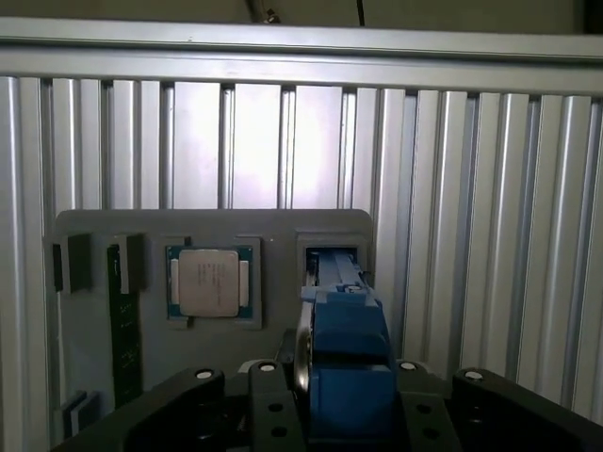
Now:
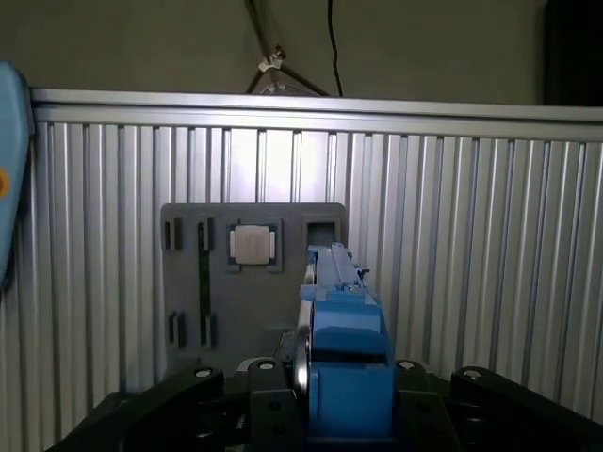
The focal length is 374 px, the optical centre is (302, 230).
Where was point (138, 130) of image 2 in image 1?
[16, 84]
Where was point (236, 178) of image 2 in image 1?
[184, 167]
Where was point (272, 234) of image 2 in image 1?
[244, 264]
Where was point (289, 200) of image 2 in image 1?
[275, 205]
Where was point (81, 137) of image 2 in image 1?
out of view
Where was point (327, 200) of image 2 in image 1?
[340, 205]
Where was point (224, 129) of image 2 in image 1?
[163, 83]
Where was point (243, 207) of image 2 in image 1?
[196, 217]
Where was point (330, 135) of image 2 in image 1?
[345, 92]
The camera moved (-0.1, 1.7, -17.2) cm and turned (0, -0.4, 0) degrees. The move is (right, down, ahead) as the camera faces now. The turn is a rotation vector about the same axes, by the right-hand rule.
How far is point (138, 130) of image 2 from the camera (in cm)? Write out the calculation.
Same point in image 1: (16, 84)
Lens distortion: small
With the camera's turn undone = (16, 84) rotated by (0, 0.4, 0) degrees = (20, 85)
Shift in x = 20 - 138 = -118 px
Pixels from centre = 20 - 302 = -282 px
Depth = (focal length * move right - pixels from centre * move ahead) / shift = (374 * (-0.1) - (-282) * (-17.2)) / (-118) = (-37.4 - 4850.4) / (-118) = -4887.8 / (-118) = 41.4 cm
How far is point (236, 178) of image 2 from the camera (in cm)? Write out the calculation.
Same point in image 1: (184, 167)
Lens distortion: small
With the camera's turn undone = (184, 167) rotated by (0, 0.4, 0) degrees = (187, 167)
Shift in x = 187 - 236 = -49 px
Pixels from centre = 187 - 302 = -115 px
Depth = (focal length * move right - pixels from centre * move ahead) / shift = (374 * (-0.1) - (-115) * (-17.2)) / (-49) = (-37.4 - 1978) / (-49) = -2015.4 / (-49) = 41.1 cm
